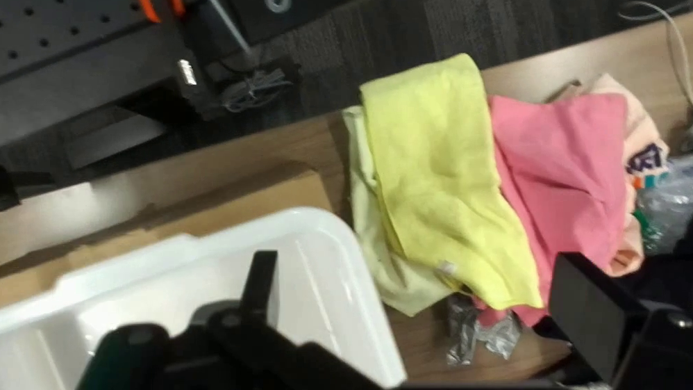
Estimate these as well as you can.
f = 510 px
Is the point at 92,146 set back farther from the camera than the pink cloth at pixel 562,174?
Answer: Yes.
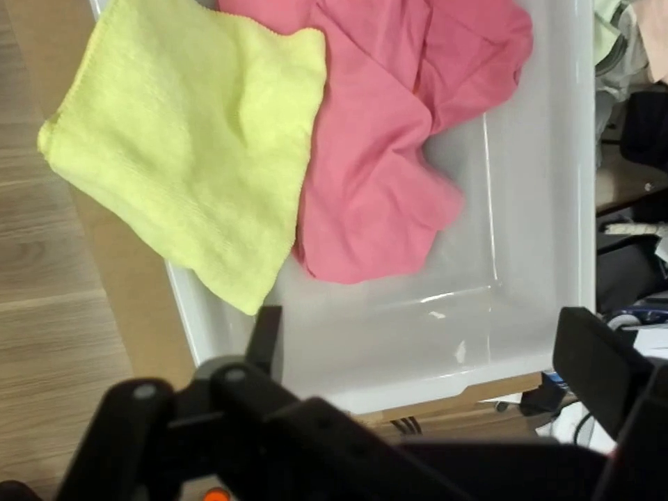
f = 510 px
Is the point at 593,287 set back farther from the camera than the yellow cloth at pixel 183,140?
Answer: Yes.
